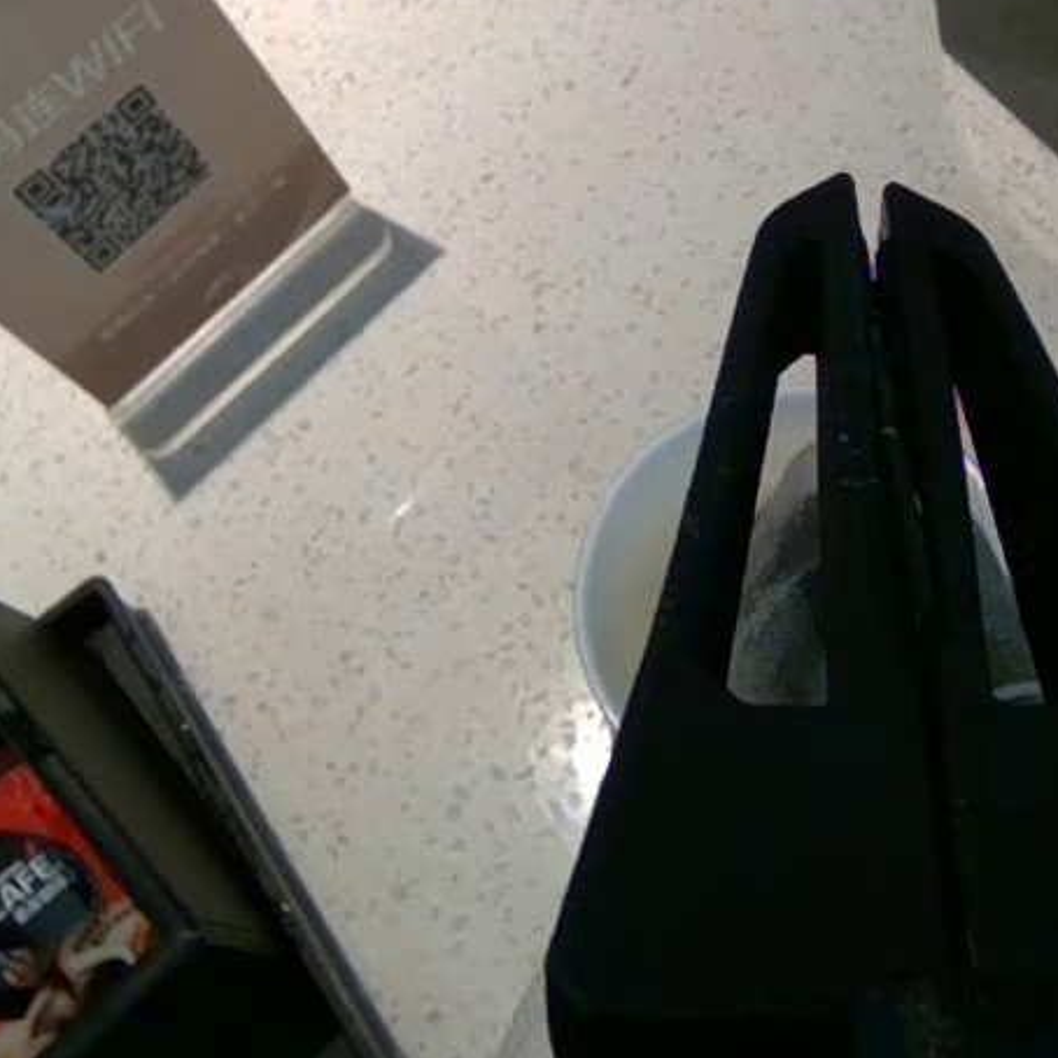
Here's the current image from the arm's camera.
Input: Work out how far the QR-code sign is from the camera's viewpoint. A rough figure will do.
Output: 16 inches
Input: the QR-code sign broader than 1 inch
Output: Yes
